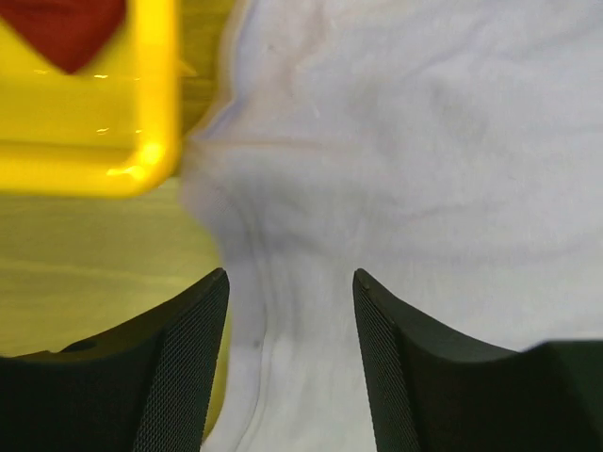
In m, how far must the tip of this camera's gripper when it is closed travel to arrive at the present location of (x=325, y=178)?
0.061

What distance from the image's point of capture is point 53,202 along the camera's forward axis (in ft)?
0.611

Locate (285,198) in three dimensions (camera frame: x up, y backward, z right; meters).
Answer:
(0.017, -0.190, -0.010)

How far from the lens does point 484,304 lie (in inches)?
8.21

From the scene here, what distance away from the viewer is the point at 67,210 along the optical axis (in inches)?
7.38

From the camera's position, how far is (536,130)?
18.6 cm

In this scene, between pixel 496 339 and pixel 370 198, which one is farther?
pixel 496 339

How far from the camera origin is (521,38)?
177 mm

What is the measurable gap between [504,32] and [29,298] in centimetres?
27.9

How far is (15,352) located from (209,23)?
205 millimetres

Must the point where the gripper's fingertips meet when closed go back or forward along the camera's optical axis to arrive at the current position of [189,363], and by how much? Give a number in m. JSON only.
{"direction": "back", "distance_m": 0.049}

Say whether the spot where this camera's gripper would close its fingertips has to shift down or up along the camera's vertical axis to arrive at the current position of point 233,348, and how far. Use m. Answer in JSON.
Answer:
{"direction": "down", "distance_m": 0.049}

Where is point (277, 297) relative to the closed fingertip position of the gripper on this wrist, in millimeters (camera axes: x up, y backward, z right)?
(-18, -54, -8)

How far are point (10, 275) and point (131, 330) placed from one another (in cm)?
15.9

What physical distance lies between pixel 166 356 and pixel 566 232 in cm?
21.2

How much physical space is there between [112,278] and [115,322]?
0.026 m

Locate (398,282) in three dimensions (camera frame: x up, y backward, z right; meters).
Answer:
(-0.029, -0.203, 0.052)

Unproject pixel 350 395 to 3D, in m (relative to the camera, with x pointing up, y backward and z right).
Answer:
(-0.099, -0.219, 0.028)

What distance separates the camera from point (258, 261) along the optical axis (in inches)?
7.78

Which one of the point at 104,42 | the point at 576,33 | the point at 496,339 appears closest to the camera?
the point at 104,42

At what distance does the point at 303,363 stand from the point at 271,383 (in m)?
0.023

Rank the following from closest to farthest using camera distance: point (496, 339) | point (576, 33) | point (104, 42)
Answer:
point (104, 42)
point (576, 33)
point (496, 339)

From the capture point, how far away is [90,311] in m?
0.201

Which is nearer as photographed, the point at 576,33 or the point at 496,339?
the point at 576,33

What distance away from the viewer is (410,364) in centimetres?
7.0

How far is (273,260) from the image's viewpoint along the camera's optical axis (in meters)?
0.198

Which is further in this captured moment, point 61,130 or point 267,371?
point 267,371
